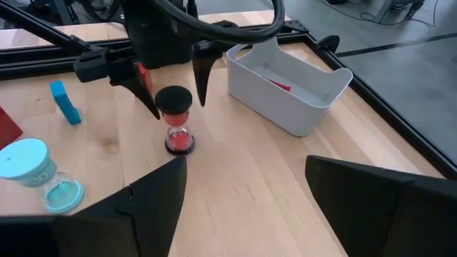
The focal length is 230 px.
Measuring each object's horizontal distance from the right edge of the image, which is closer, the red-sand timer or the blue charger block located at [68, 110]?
The red-sand timer
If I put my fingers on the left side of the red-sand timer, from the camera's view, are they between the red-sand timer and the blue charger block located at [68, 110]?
Yes
